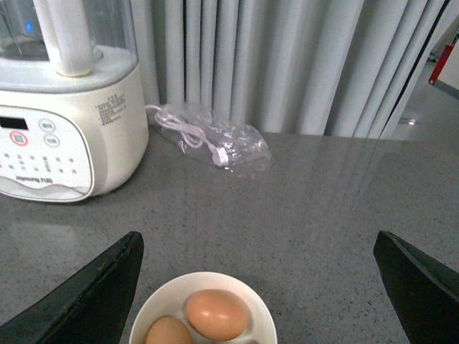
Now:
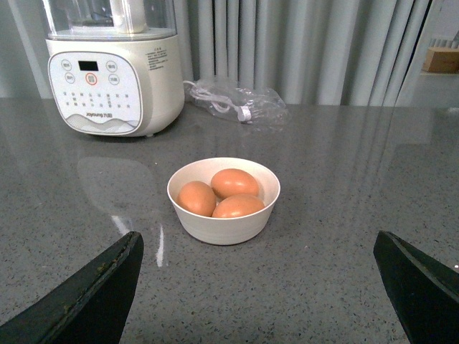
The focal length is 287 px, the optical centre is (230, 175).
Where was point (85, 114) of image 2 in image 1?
[14, 177]
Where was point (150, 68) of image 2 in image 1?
[103, 123]
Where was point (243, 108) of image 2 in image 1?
[220, 152]
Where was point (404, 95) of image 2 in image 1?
[391, 124]
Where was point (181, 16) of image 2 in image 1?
[144, 29]
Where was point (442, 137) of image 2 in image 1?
[432, 192]
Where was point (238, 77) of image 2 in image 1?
[212, 102]
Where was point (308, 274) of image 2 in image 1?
out of view
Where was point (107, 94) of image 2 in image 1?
[44, 157]
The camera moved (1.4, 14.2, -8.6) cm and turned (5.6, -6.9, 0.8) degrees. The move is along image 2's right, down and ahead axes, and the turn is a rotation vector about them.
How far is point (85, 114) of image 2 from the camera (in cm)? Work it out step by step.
Match in image 1: (14, 177)
Lens distortion: small
Corrected for the turn = (14, 177) rotated by (-5.6, 6.9, -0.8) degrees = (63, 207)
Shift in y = 207 - 114 = 93 px
Pixels from centre = 207 - 175 = 32 px
Depth = (focal length * move down - pixels from centre * move ahead) / shift = (287 * 14.2 - 32 * (-8.6)) / 93 = (4075.4 - (-275.2)) / 93 = 4350.6 / 93 = 46.8 cm
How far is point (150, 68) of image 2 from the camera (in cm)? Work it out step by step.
Match in image 1: (103, 123)
Lens distortion: small
Corrected for the turn = (103, 123) rotated by (-5.6, 6.9, -0.8) degrees = (143, 155)
Shift in y = 155 - 68 = 87 px
Pixels from centre = 155 - 175 = -20 px
Depth = (focal length * move down - pixels from centre * move ahead) / shift = (287 * 14.2 - (-20) * (-8.6)) / 87 = (4075.4 - 172) / 87 = 3903.4 / 87 = 44.9 cm
